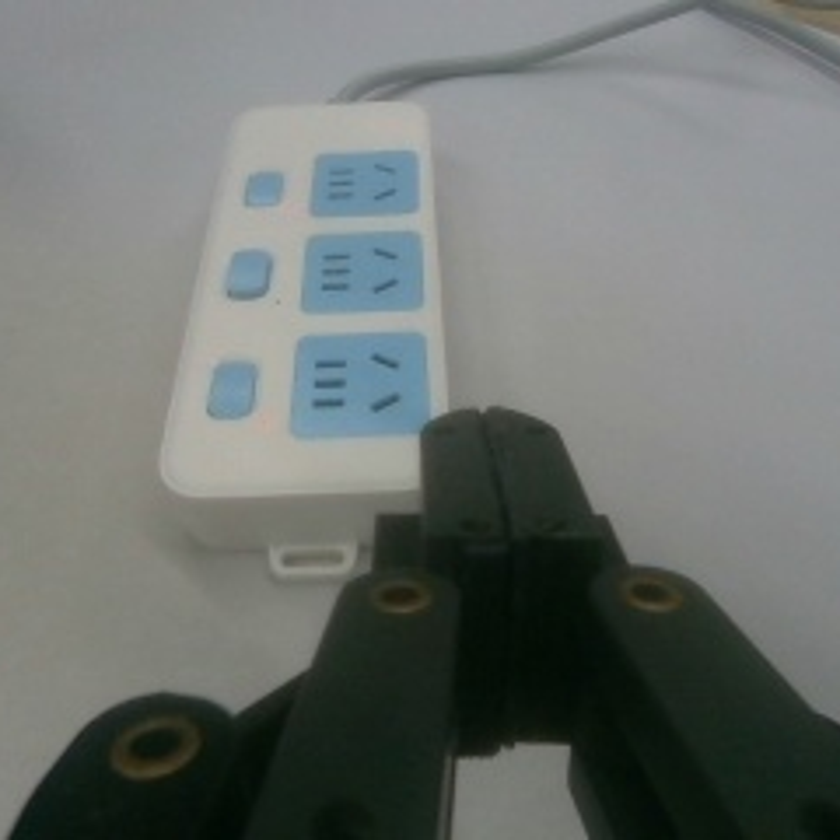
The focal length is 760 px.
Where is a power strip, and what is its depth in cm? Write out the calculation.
Location: (313, 316)
Edges: (189, 305), (446, 361)
Span in pixels = √((446 - 189)² + (361 - 305)²) = 263 px
Physical span ≈ 7.5 cm
Depth = focal length × physical span / span in pixels = 760 × 7.5 / 263 = 21.7 cm
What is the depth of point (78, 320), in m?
0.253
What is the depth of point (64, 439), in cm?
22.3
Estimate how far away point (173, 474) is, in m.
0.182
